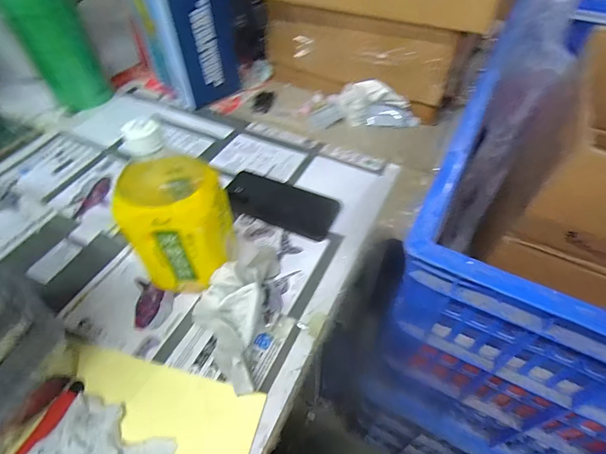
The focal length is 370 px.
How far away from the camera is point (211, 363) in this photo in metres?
0.375

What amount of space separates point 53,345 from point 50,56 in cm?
54.6

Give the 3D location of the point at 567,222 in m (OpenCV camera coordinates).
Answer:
(0.280, -0.004, 0.391)

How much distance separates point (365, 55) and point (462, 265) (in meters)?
0.445

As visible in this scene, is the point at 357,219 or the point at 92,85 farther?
the point at 92,85

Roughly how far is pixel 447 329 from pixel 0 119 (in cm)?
80.8

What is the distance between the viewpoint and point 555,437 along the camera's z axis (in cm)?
50.1

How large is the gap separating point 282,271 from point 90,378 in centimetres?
22.5

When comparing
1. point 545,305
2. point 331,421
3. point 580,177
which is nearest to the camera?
point 545,305

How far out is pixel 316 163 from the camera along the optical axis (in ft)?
1.905

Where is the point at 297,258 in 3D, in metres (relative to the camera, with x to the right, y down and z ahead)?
(-0.006, 0.039, 0.460)

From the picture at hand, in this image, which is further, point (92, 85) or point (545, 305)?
point (92, 85)

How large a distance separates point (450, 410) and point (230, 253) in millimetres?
463

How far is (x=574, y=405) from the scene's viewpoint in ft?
1.374

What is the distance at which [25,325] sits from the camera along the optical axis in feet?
0.951

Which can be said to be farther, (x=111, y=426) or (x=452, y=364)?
(x=452, y=364)

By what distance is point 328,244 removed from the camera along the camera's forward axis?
18.58 inches

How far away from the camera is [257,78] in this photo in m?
0.761

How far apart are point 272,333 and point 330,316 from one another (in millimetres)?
65

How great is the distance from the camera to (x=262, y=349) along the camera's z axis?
38.5cm

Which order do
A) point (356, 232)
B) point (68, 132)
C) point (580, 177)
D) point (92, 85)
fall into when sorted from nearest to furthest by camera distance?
1. point (580, 177)
2. point (356, 232)
3. point (68, 132)
4. point (92, 85)

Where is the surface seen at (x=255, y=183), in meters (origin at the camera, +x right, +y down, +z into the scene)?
(-0.070, -0.064, 0.542)

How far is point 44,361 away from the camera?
1.059 feet
